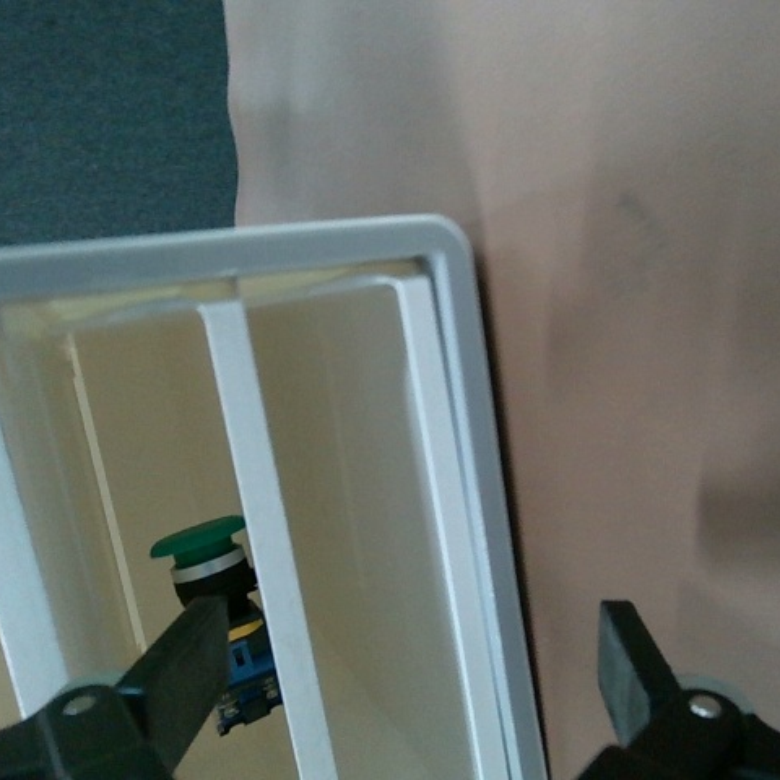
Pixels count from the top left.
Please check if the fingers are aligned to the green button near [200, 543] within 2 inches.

Nope

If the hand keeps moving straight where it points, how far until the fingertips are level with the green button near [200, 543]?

88 millimeters forward.

